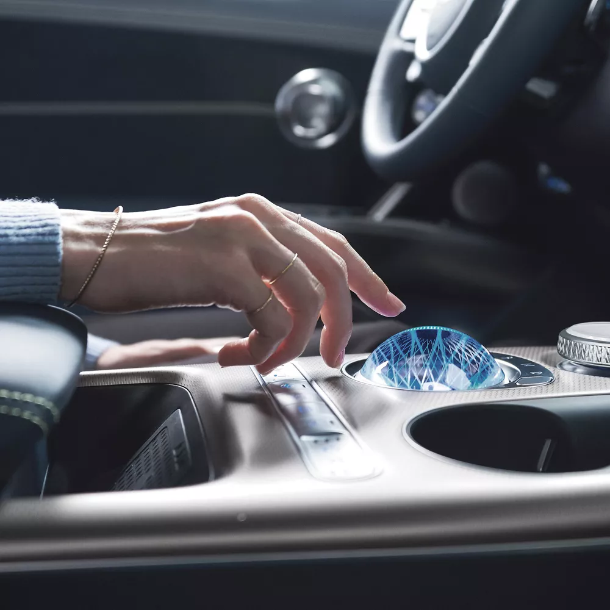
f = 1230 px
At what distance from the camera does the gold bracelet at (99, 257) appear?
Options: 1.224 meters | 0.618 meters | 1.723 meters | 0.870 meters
0.618 meters

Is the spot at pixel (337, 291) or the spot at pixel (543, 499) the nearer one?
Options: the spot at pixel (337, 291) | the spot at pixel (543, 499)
the spot at pixel (543, 499)

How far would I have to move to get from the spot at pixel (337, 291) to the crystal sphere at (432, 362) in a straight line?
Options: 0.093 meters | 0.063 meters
0.063 meters

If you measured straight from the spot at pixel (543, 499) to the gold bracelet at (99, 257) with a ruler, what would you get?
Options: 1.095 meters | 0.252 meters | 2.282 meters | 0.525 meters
0.252 meters

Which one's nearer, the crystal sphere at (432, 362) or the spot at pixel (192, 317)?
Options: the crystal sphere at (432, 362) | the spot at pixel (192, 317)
the crystal sphere at (432, 362)

